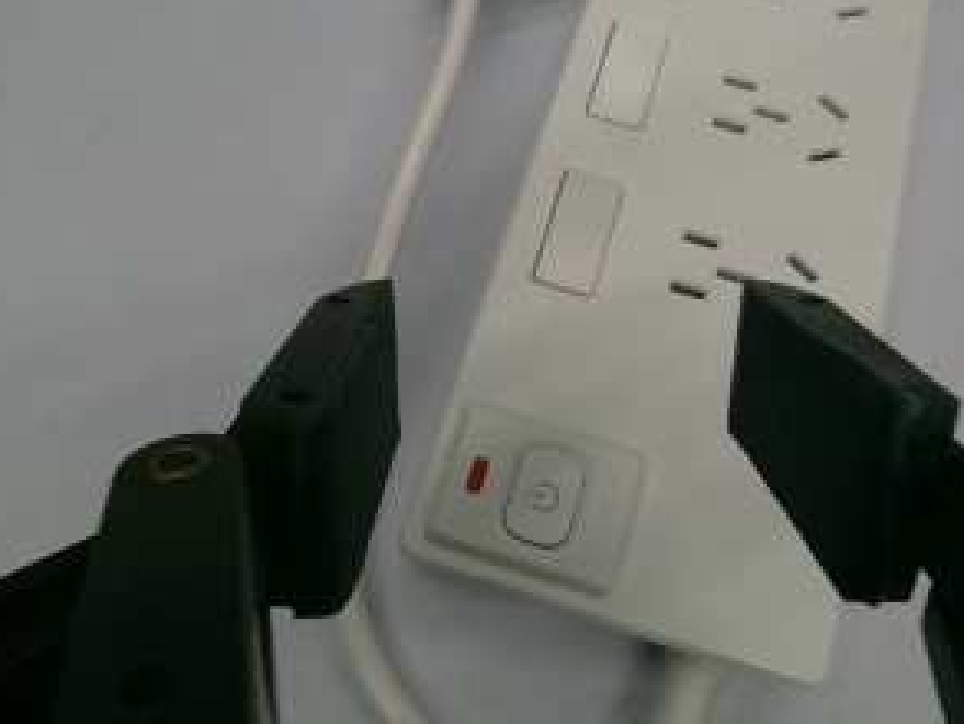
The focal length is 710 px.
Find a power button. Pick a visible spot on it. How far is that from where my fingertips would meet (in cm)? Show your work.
Where the fingertips would meet: at (584, 370), depth ≈ 11.2 cm
Power button: at (531, 498), depth ≈ 13.8 cm
Forward = object depth − fingertip depth = 13.8 − 11.2 = 2.6 cm
Right of the fingertips ≈ -0.8 cm
Down from the fingertips ≈ 2.6 cm
Distance = √(forward² + right² + down²) = √(2.6² + (-0.8)² + 2.6²) = 3.8 cm
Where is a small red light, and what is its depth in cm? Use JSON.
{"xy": [478, 472], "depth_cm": 14.0}
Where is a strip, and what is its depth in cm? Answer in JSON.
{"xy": [741, 129], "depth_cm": 17.0}
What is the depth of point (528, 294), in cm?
15.4
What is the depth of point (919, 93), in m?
0.204
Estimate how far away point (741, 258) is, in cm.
15.9
